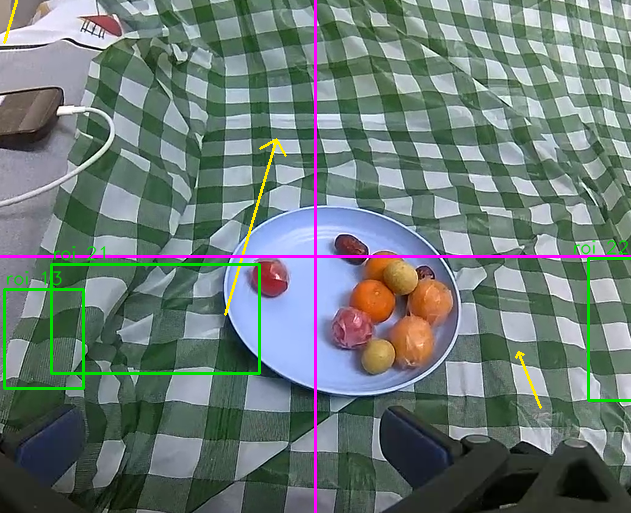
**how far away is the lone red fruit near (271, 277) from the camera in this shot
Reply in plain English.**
I'd say 374 millimetres.

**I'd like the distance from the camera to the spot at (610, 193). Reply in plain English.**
Roughly 534 millimetres.

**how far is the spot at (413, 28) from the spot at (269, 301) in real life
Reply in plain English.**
~464 millimetres

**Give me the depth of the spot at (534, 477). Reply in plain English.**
Roughly 81 millimetres from the viewpoint.

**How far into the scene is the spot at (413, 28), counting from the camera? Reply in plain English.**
The spot at (413, 28) sits about 588 millimetres away.

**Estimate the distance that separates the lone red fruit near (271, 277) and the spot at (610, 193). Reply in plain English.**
The distance is about 494 millimetres.

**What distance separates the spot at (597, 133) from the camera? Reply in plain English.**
Its depth is about 613 millimetres.

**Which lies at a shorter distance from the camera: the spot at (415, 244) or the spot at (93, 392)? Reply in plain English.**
The spot at (93, 392) is closer to the camera.

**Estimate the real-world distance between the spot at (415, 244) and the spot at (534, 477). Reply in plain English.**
Around 349 millimetres, point to point.

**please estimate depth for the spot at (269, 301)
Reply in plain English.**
About 379 millimetres from the camera.

